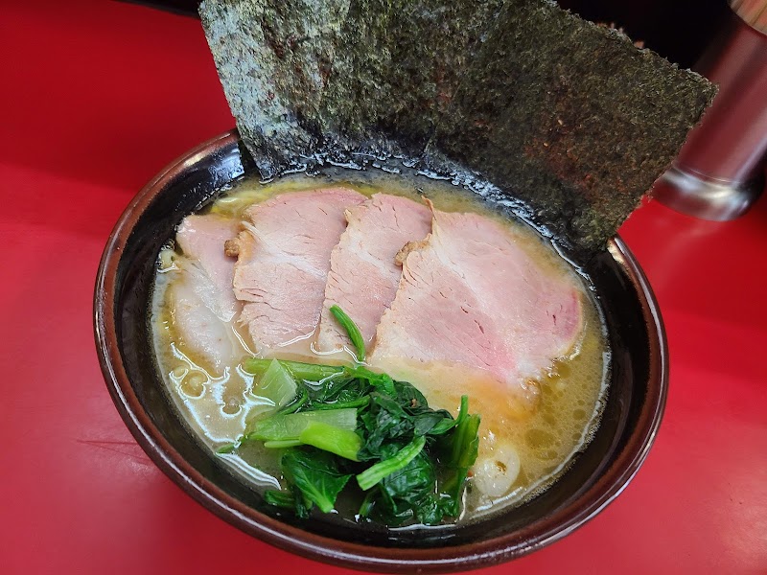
<question>The pink pork slice near column 477, row 306 — depth, in inches? Round it.</question>
<answer>12 inches</answer>
<question>the depth at the spinach stem near column 350, row 331, in inches? Round it.</question>
<answer>12 inches</answer>
<question>Determine the distance from the ramen broth near column 442, row 385 to the green leafy vegetable near column 362, row 443. Answer in inches. Round it.</question>
<answer>2 inches</answer>
<question>Can you estimate how far the pink pork slice near column 477, row 306 is from the spinach stem near column 350, row 331, in inches? Round it.</question>
<answer>2 inches</answer>
